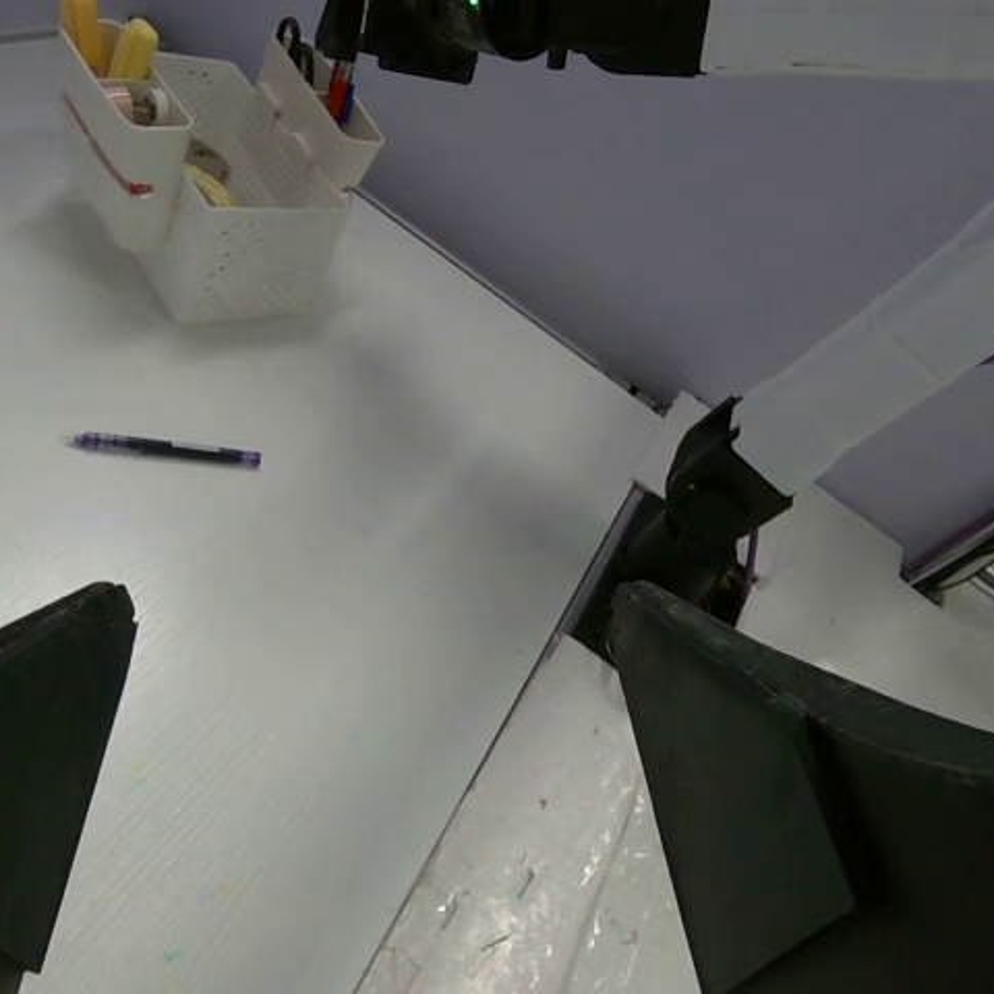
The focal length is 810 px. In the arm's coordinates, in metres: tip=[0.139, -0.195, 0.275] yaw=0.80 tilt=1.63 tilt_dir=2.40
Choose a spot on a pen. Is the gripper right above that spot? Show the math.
Pen: pixel (98, 444)
Spot straight below the gripper: (134, 960)
Error right in the image: about -0.082 m
Error up in the image: about 0.274 m
Image right, in the arm's axes = (cos(yaw), sin(yaw)) = (cos(0.80), sin(0.80)) = (0.697, 0.717)
Image up, in the arm's axes = (-sin(yaw), cos(yaw)) = (-0.717, 0.697)
Move = error right * image right + error up * image up = -0.082 * (0.697, 0.717) + 0.274 * (-0.717, 0.697) = (-0.254, 0.132) m
Target = tip + move = (0.139, -0.195) + (-0.254, 0.132) = (-0.115, -0.063) m
Distance to move = sqrt((-0.254)^2 + 0.132^2) = 0.286 m
Lined up (within 0.02 m)? 0.286 >= 0.02, so no
